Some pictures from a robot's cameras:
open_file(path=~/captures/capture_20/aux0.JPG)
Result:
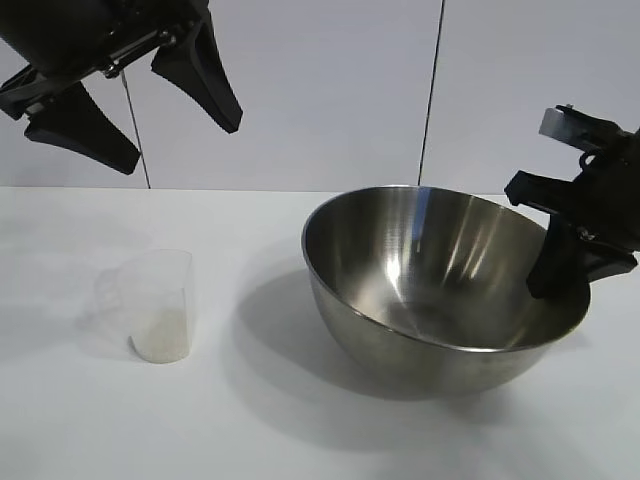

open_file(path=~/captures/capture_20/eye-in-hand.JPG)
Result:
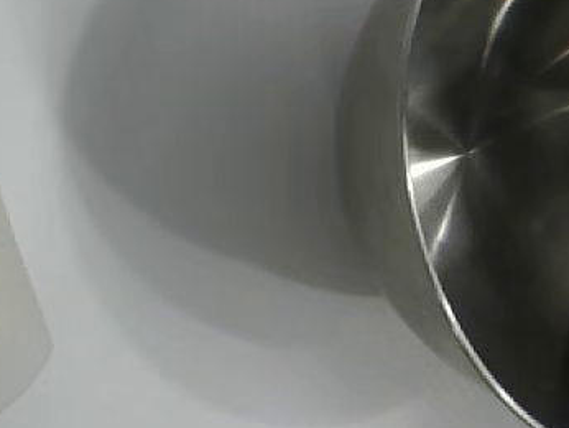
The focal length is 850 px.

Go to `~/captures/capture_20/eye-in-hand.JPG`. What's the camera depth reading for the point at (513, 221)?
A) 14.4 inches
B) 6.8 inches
A)
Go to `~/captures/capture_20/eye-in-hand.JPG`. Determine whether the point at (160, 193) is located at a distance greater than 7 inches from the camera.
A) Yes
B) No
A)
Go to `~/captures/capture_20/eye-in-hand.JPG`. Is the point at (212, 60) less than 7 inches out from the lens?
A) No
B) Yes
A)
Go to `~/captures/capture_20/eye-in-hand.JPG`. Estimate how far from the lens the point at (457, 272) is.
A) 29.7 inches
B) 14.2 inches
B)
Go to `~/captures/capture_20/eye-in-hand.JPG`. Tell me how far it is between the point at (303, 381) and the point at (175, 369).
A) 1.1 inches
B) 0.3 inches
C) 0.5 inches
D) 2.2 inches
D)
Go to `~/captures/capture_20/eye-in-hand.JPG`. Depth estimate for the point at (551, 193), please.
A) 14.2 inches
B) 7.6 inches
A)
